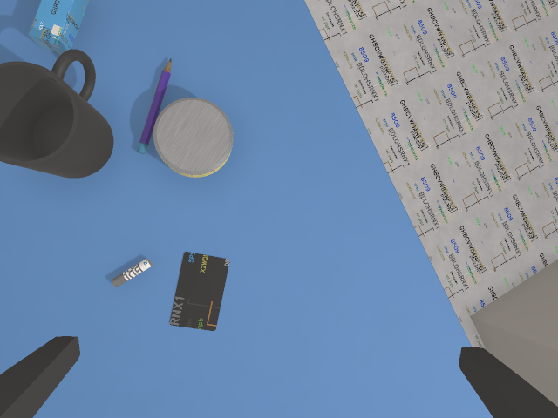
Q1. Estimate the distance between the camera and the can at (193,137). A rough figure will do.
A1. 39 cm

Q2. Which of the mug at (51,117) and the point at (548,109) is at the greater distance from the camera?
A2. The point at (548,109)

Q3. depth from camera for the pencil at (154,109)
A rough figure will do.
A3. 41 cm

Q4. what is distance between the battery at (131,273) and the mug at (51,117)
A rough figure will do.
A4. 19 cm

